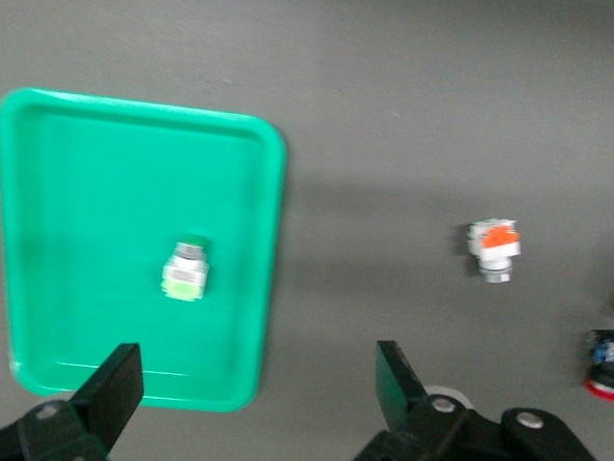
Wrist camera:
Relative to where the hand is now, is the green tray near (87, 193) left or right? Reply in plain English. To reach the green tray near (87, 193), the hand has to go left.
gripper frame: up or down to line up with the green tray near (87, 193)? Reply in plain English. To aim directly at the green tray near (87, 193), the end effector must shift, in its own frame, up.
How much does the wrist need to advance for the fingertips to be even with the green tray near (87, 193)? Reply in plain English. The fingertips would draw even with the green tray near (87, 193) after a forward move of 25.1 centimeters.
